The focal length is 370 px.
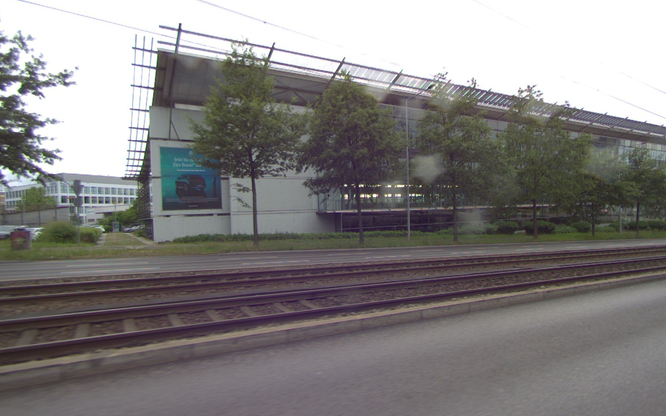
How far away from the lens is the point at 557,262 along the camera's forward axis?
13.8 meters

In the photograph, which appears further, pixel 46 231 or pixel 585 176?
pixel 585 176

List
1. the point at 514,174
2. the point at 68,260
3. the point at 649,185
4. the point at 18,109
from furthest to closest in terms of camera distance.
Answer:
the point at 649,185 → the point at 514,174 → the point at 18,109 → the point at 68,260

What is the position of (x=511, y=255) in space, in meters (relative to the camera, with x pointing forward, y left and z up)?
(16.88, -7.92, -2.04)

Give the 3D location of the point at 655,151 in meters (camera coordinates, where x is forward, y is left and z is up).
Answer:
(50.49, -42.33, 7.14)

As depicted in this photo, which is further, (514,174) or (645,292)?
(514,174)

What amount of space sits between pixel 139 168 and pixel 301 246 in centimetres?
3791

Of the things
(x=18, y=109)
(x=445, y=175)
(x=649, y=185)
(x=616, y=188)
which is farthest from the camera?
(x=649, y=185)

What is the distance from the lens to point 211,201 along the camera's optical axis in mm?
38355

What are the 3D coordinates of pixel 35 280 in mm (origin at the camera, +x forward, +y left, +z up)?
(8929, 7271, -1704)

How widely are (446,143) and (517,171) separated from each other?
11.5 metres

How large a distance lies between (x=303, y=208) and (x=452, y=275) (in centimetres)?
3322

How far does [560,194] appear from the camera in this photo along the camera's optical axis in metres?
40.9

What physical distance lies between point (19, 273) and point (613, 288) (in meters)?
15.5

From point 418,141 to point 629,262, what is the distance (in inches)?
798

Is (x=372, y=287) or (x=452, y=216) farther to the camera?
(x=452, y=216)

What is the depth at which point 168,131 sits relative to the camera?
119ft

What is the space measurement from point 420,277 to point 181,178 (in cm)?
3287

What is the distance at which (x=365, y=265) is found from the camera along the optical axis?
1273 cm

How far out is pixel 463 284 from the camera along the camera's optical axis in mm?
9099

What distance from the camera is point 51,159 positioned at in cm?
2017

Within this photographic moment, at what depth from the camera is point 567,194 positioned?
4007cm

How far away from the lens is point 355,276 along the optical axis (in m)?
10.1
